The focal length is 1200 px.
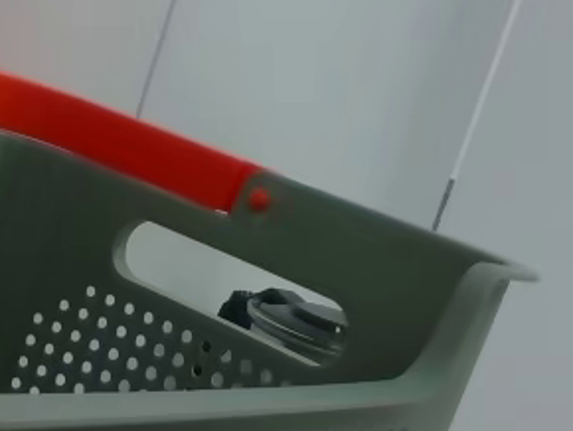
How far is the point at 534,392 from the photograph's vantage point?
0.908 m

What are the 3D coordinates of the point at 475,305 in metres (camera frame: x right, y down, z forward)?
(0.052, 0.025, 0.339)

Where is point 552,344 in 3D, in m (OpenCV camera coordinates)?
(0.195, 0.096, 0.906)

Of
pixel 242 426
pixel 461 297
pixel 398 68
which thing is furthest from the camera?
pixel 398 68

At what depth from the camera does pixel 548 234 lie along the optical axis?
0.916m

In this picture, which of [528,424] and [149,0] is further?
[528,424]

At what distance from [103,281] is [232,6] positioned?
23.5 centimetres

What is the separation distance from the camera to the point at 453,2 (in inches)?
35.30

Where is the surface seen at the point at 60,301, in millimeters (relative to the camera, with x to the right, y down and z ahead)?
(-96, 36, 502)

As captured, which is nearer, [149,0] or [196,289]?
[149,0]

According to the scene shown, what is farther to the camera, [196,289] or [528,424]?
[528,424]

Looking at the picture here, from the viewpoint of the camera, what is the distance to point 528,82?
93.4 cm

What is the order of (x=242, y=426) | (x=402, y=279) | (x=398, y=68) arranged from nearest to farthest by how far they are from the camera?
(x=242, y=426) → (x=402, y=279) → (x=398, y=68)

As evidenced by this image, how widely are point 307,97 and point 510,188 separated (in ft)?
0.751

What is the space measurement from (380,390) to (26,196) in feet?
0.795

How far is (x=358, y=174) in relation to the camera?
34.00 inches

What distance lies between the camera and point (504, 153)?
93.6 cm

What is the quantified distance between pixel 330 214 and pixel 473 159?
513mm

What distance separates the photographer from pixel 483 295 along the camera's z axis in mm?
341

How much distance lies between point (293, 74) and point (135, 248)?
0.156 m

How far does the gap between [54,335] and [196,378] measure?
2.78 inches

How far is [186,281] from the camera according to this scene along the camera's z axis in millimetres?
734

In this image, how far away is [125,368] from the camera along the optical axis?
0.488m
